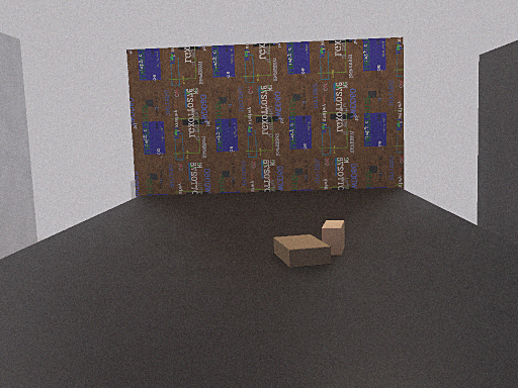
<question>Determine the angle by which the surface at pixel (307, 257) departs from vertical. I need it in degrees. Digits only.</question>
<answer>0</answer>
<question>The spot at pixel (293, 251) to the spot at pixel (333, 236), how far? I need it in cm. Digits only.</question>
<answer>9</answer>
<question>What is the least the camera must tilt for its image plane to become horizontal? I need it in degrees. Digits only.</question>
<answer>83</answer>
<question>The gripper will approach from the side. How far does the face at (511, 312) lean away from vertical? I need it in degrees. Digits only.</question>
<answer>90</answer>
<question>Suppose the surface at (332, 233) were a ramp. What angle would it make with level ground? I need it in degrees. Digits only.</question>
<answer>89</answer>
